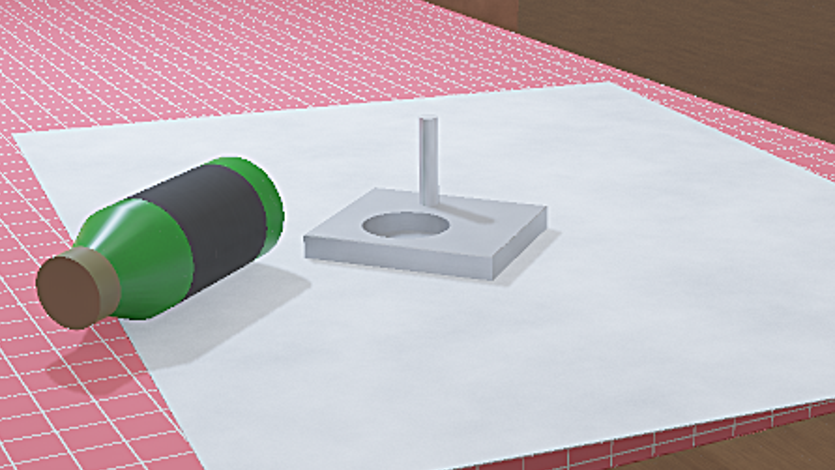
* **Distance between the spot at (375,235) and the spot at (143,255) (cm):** 15.4
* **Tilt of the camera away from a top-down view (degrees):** 72
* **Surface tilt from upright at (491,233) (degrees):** 90
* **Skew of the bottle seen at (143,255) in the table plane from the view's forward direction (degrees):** 26
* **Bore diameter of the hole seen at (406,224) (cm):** 4.1
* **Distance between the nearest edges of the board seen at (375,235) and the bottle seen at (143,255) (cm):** 1.4
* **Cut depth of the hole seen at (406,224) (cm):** 0.9
